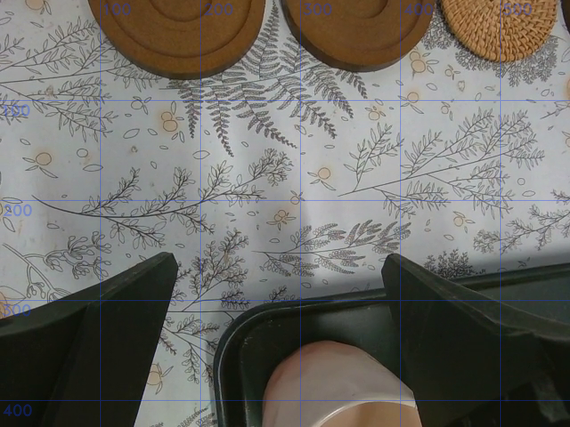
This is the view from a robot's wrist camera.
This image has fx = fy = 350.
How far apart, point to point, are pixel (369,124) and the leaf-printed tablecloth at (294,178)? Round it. 7cm
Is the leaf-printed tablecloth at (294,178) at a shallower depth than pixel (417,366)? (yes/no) no
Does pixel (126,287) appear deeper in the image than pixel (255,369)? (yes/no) no
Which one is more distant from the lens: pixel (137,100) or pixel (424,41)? pixel (424,41)
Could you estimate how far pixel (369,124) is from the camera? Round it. 24cm
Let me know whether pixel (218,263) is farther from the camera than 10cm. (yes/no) yes
